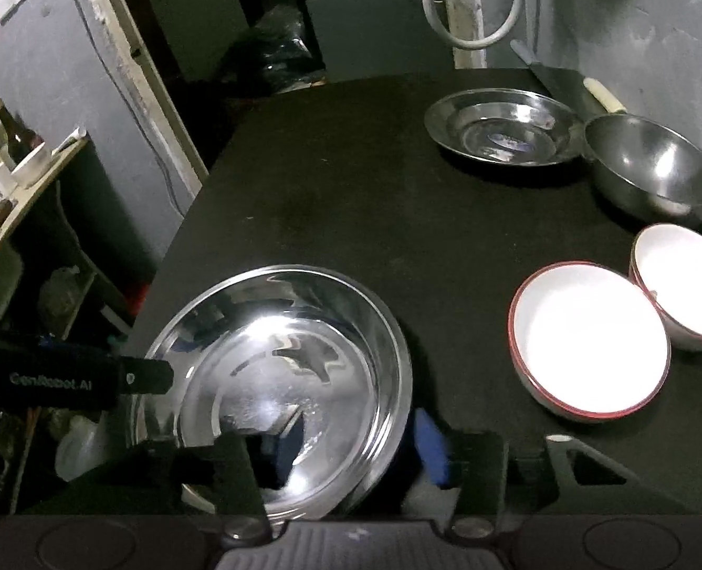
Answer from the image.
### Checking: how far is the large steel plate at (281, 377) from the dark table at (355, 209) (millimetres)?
160 mm.

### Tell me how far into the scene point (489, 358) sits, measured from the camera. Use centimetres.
20.3 cm.

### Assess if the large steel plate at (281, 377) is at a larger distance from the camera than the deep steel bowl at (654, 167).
No.

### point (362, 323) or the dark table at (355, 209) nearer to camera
Point (362, 323).

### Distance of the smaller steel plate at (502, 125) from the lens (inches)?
13.6 in.

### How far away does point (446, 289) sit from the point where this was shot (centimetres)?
23.9 cm.

